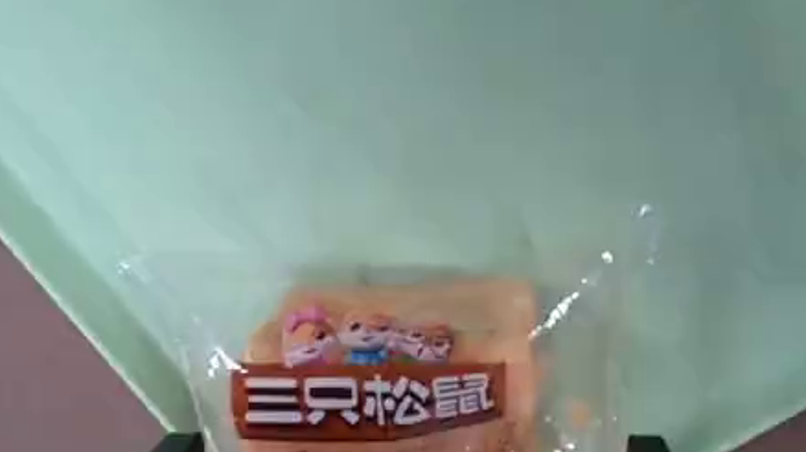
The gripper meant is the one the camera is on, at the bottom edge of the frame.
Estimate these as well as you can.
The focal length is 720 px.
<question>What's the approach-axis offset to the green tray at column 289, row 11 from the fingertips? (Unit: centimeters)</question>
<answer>approximately 4.9 cm</answer>
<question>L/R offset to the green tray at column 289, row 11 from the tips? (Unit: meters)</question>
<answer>left by 0.038 m</answer>
